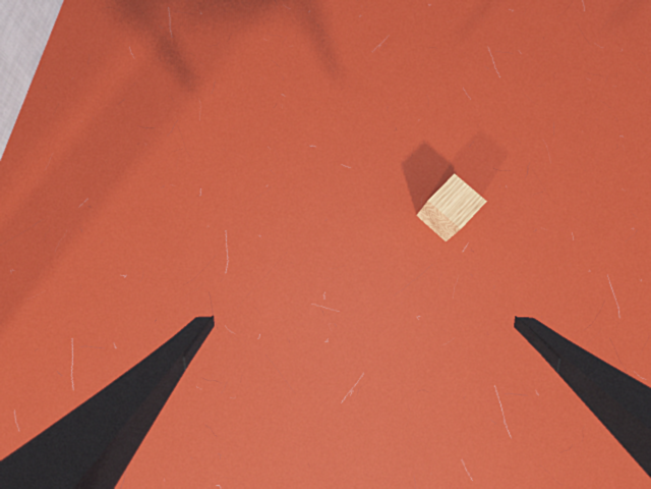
1. Point (68, 2) — depth? Reply in plain English.
347mm, roughly.
2. Measure the straight-line distance from point (363, 410) to the block at (451, 208). Reply in plain English.
Around 153mm, point to point.
3. I want to know how far the block at (451, 208) is from the camera. Reply in plain English.
Maybe 273mm.
4. Estimate the distance between the camera and point (576, 325). Reply in plain English.
Close to 284mm.
5. Point (363, 410) nearer to the lens than point (606, 368)?
No
6. What depth would a depth sensor at the camera report for point (190, 110)? Reply in plain English.
Around 321mm.
